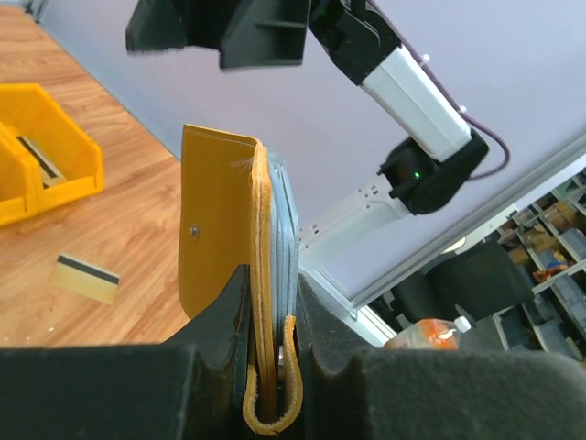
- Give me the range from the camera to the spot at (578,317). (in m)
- around 4.218 m
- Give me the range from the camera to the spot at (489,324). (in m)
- around 4.544 m
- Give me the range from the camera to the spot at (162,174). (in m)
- around 0.789 m
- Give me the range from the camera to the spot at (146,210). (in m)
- around 0.693 m
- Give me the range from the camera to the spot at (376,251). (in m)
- around 0.935 m
